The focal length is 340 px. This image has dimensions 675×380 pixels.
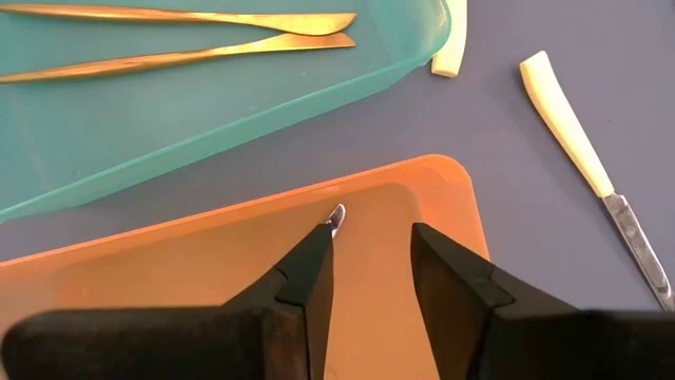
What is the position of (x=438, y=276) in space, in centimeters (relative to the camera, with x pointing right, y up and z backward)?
(2.5, -2.1, -8.3)

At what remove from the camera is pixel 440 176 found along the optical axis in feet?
0.573

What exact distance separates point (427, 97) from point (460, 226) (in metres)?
0.102

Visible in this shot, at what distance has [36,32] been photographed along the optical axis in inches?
8.32

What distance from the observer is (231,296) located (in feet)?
0.702

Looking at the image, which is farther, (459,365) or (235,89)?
(235,89)

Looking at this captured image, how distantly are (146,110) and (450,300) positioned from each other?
215mm

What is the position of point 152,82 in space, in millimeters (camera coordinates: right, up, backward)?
(-117, 68, -217)

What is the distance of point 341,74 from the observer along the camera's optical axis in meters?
0.228

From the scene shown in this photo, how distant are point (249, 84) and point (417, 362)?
21.1 cm

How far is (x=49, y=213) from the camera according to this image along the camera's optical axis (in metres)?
0.209

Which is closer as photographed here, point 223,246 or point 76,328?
point 76,328

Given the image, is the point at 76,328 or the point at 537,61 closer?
the point at 76,328

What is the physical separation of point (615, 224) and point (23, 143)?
1.296 ft

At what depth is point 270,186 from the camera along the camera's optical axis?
0.728 feet

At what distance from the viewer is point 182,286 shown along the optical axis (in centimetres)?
21.1

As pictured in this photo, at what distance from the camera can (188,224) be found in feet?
0.699

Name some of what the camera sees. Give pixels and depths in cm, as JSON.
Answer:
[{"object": "teal tray", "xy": [158, 116], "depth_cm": 21.6}, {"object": "yellow-handled knife", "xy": [591, 173], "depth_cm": 23.4}, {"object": "tan tray", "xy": [378, 285], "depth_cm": 22.3}]
